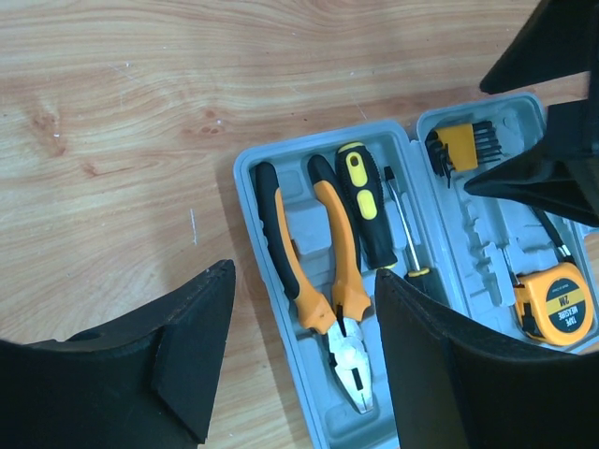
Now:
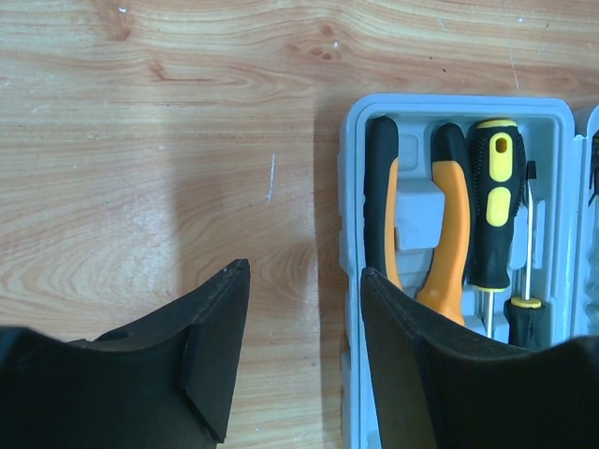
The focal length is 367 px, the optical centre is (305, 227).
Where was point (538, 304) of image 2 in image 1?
[426, 270]
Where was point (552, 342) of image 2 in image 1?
[449, 298]
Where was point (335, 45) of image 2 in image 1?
[218, 122]
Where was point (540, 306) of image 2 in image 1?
[428, 271]
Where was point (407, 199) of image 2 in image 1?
[296, 216]
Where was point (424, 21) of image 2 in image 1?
[280, 90]
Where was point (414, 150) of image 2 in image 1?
[297, 180]
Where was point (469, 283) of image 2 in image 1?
[371, 269]
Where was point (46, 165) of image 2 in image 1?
[16, 257]
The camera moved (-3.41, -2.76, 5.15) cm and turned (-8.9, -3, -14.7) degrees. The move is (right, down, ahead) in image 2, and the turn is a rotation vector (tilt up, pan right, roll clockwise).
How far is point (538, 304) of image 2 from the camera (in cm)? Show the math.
Match in image 1: (426, 270)
Lens distortion: small
Without the rotation = (426, 270) rotated by (8.9, 3, 14.7) degrees = (438, 246)
Parallax in x = 438 - 538 = -100 px
Pixels from centre = 438 - 305 = 133 px
Depth = (focal length * move right - pixels from centre * move ahead) / parallax = (367 * (-3.41) - 133 * 5.15) / (-100) = (-1251.47 - 684.95) / (-100) = -1936.42 / (-100) = 19.4 cm
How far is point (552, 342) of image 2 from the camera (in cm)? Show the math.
Match in image 1: (449, 298)
Lens distortion: small
Without the rotation = (449, 298) rotated by (8.9, 3, 14.7) degrees = (452, 278)
Parallax in x = 452 - 552 = -100 px
Pixels from centre = 452 - 305 = 147 px
Depth = (focal length * move right - pixels from centre * move ahead) / parallax = (367 * (-3.41) - 147 * 5.15) / (-100) = (-1251.47 - 757.05) / (-100) = -2008.52 / (-100) = 20.1 cm
